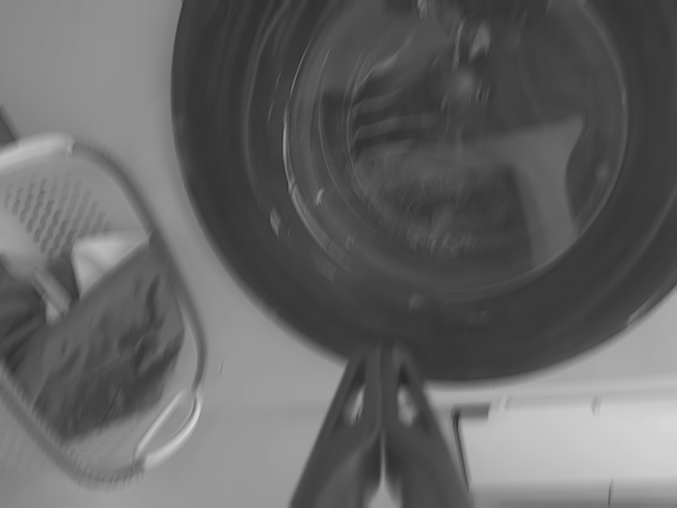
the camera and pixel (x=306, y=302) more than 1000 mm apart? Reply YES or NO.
NO

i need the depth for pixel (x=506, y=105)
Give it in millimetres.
429 mm

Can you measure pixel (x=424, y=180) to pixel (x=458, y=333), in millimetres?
156 mm

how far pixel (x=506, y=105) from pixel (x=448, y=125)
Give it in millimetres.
53 mm

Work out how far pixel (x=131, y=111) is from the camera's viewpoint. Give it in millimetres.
434 mm

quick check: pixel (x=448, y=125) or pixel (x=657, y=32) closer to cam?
Pixel (x=657, y=32)

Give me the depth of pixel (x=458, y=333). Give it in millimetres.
469 mm

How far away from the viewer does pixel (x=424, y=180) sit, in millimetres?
473 mm

